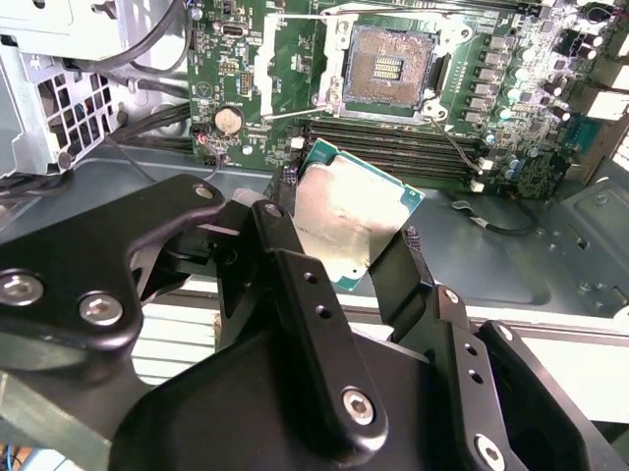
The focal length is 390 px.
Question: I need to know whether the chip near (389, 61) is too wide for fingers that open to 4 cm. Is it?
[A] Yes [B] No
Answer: A

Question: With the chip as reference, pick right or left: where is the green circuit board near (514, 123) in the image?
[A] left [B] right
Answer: B

